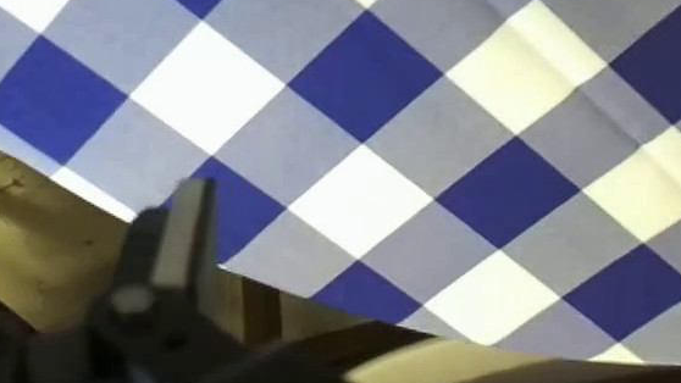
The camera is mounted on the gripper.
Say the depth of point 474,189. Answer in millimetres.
374
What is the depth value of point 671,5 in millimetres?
324
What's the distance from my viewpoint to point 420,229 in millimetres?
387
